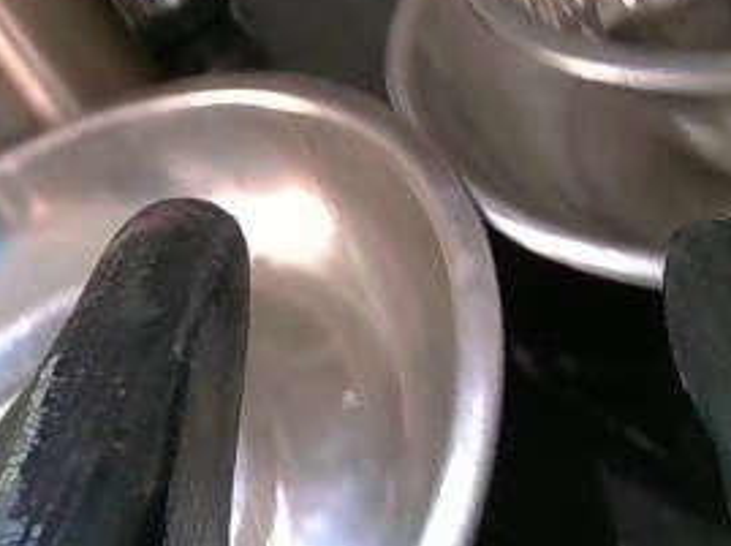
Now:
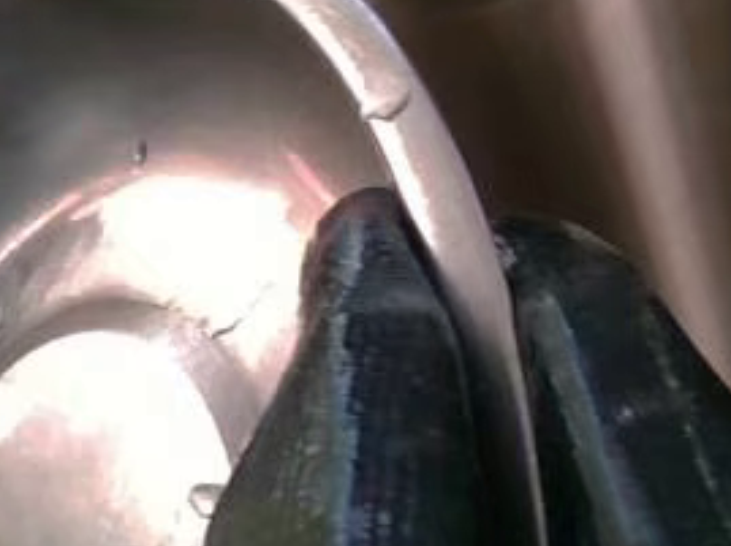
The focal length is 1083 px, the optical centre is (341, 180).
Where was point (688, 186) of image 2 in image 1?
out of view
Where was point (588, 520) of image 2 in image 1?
on the gripper
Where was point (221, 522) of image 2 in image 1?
on the gripper
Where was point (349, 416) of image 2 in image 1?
on the gripper
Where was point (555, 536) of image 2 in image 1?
on the gripper
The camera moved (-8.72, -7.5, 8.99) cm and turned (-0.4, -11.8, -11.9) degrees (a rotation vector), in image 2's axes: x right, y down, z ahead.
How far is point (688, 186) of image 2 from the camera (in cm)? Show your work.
Match in image 1: out of view, so can't triangulate
Depth: about 19.4 cm
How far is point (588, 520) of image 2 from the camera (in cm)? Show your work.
Match in image 1: it moves with the camera, so can't triangulate
Depth: about 6.1 cm
